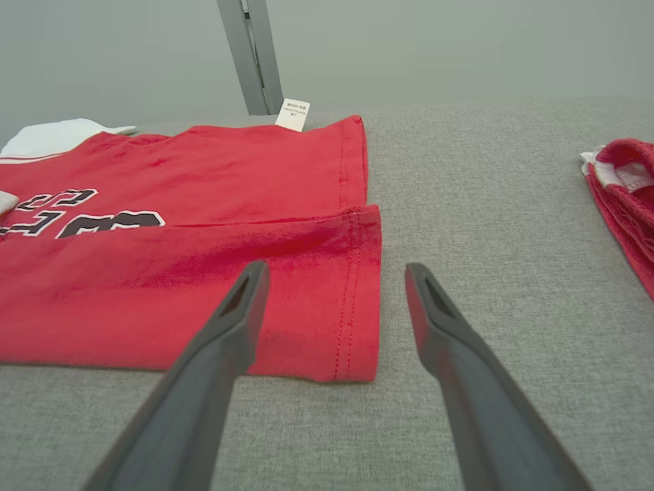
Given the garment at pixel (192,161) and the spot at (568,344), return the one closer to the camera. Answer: the spot at (568,344)
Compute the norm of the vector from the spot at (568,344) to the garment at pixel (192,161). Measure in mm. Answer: 290 millimetres
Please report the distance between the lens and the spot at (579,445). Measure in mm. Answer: 134 millimetres
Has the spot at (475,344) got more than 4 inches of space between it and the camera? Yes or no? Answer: no
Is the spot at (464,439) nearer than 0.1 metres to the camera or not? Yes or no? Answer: yes
